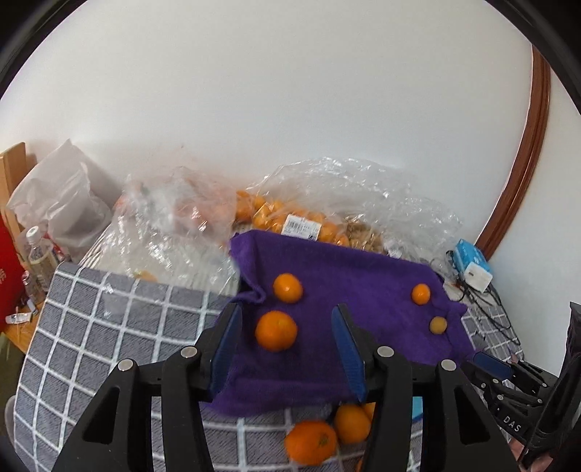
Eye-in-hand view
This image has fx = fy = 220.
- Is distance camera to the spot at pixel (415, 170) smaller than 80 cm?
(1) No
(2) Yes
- 2
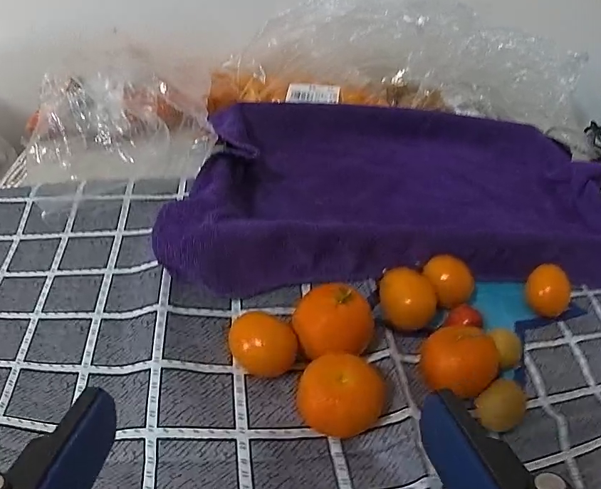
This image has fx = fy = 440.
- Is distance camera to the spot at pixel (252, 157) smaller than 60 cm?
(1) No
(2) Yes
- 2
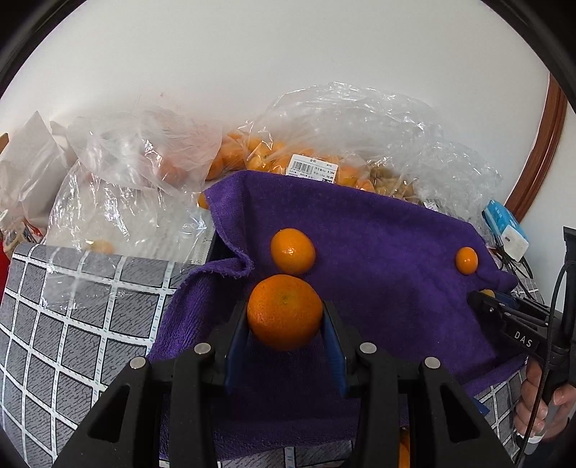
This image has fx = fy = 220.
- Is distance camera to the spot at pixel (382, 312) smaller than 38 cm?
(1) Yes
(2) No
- 1
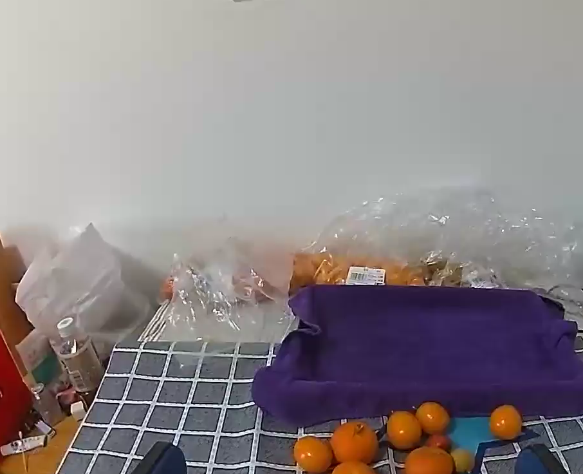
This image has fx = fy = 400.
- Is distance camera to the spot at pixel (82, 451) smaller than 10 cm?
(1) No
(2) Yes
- 1
